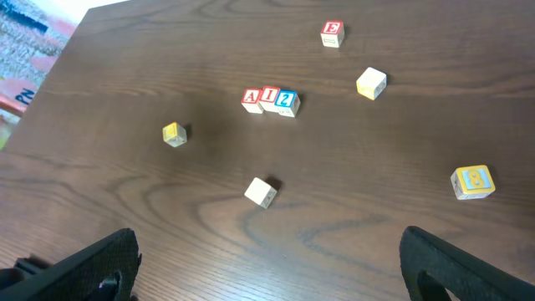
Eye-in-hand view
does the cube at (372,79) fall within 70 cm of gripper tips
yep
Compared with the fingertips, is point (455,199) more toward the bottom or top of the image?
top
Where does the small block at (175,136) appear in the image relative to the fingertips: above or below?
above
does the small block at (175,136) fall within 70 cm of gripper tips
yep
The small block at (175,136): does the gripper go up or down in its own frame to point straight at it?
down
